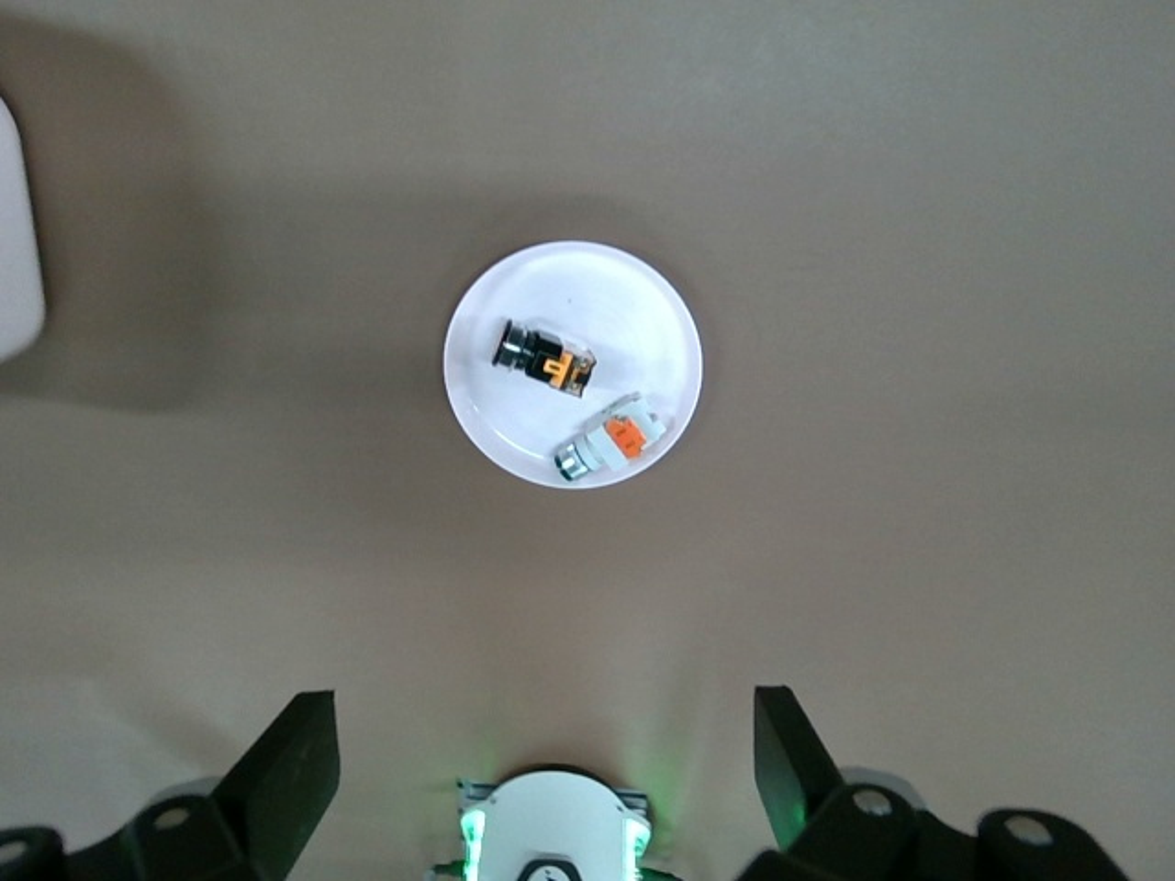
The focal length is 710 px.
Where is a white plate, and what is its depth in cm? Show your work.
Pixel: (581, 292)
Endpoints: (445, 364), (702, 364)
Size in pixels = 702 - 445 = 257 px
True size ≈ 18.4 cm
Distance from the camera = focal length * true size / size in pixels = 710 * 18.4 / 257 = 50.8 cm
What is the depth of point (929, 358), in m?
0.516
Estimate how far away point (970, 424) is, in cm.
53.7
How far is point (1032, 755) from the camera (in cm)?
67.5
